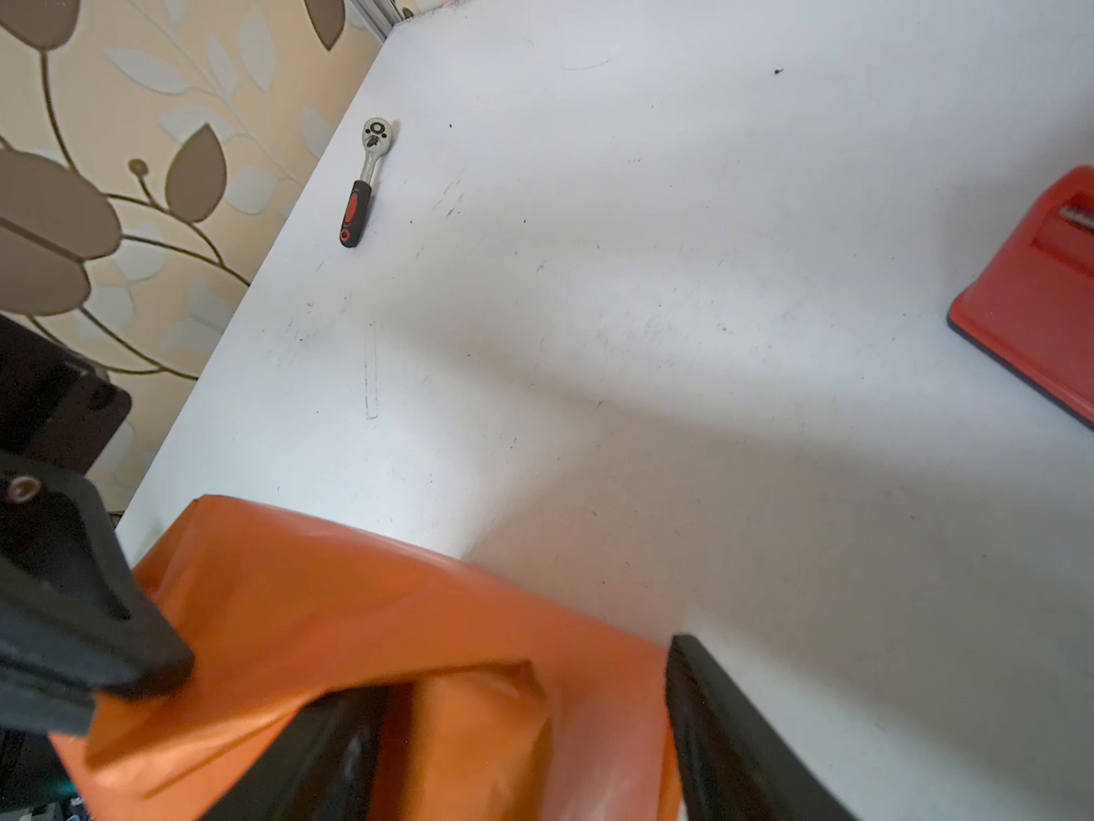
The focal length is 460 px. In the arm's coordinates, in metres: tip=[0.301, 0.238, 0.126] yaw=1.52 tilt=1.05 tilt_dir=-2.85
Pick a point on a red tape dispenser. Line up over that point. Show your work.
Red tape dispenser: at (1065, 309)
Spot straight below the gripper: (521, 661)
Error right in the image ≈ 0.134 m
Error up in the image ≈ 0.080 m
Image right, in the arm's axes = (cos(yaw), sin(yaw)) = (cos(1.52), sin(1.52)) = (0.051, 0.999)
Image up, in the arm's axes = (-sin(yaw), cos(yaw)) = (-0.999, 0.051)
Move = error right * image right + error up * image up = 0.134 * (0.051, 0.999) + 0.080 * (-0.999, 0.051) = (-0.073, 0.138) m
Goal = tip + move = (0.301, 0.238) + (-0.073, 0.138) = (0.228, 0.376) m
Distance to move = sqrt((-0.073)^2 + 0.138^2) = 0.156 m
Lined up before the move (within 0.02 m)? 0.156 >= 0.02, so no
